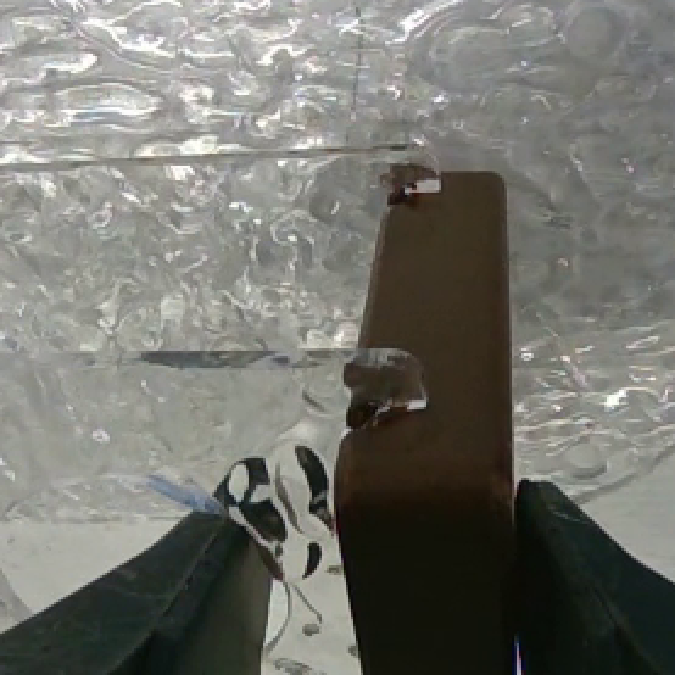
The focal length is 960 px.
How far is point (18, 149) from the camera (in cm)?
17.0
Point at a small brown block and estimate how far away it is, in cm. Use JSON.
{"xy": [422, 481], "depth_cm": 10.5}
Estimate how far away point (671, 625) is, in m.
0.086
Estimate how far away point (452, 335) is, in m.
0.123
